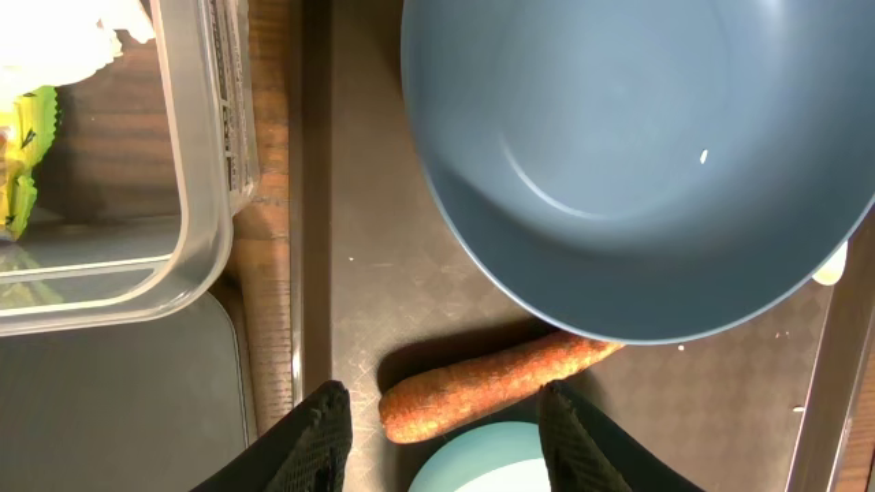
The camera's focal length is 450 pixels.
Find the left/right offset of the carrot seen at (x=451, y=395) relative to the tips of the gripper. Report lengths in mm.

Just about 5 mm right.

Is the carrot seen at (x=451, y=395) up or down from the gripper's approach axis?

Shift down.

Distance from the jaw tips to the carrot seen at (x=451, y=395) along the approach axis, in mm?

The carrot seen at (x=451, y=395): 67 mm.

